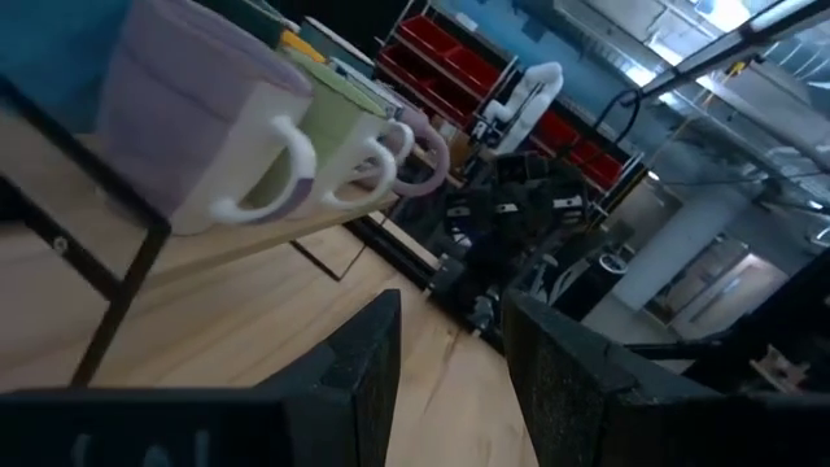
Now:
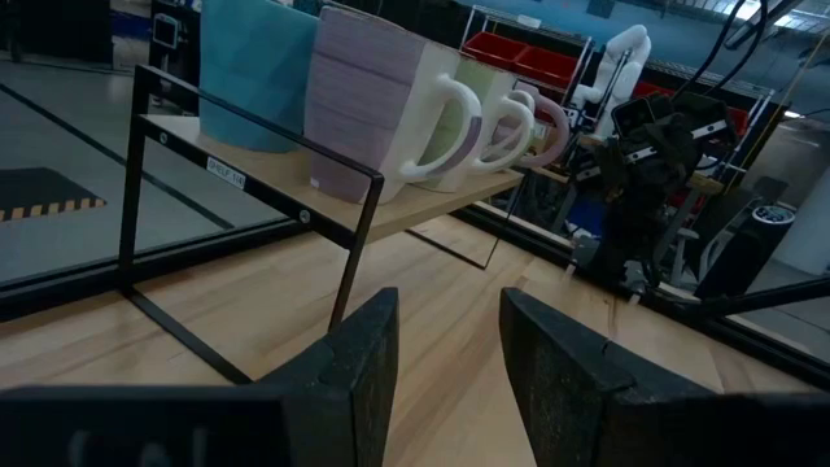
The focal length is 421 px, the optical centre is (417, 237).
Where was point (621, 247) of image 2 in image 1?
[477, 279]
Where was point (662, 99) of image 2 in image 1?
[539, 160]
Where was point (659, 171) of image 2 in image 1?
[519, 227]
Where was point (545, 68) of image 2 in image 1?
[470, 71]
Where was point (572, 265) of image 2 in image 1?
[428, 289]
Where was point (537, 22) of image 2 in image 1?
[474, 25]
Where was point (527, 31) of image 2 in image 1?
[462, 31]
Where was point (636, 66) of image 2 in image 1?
[545, 99]
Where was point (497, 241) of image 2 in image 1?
[362, 249]
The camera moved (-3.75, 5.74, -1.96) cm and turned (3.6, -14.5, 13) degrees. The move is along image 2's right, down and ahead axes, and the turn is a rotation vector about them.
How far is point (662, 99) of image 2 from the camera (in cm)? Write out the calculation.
In image 1: (539, 160)
Lens distortion: small
Without the rotation = (539, 160) rotated by (-3.6, 14.5, -13) degrees = (643, 139)
Disparity in y = 139 - 99 = 40 px
Pixels from centre = 139 - 237 = -98 px
Depth = (focal length × move down - pixels from centre × move ahead) / disparity = (421 × 5.74 - (-98) × (-1.96)) / 40 = (2416.54 - 192.08) / 40 = 2224.46 / 40 = 55.6 cm
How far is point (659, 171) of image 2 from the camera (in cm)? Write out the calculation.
In image 1: (519, 227)
Lens distortion: small
Without the rotation = (519, 227) rotated by (-3.6, 14.5, -13) degrees = (638, 216)
Disparity in y = 216 - 171 = 45 px
Pixels from centre = 216 - 237 = -21 px
Depth = (focal length × move down - pixels from centre × move ahead) / disparity = (421 × 5.74 - (-21) × (-1.96)) / 45 = (2416.54 - 41.16) / 45 = 2375.38 / 45 = 52.8 cm
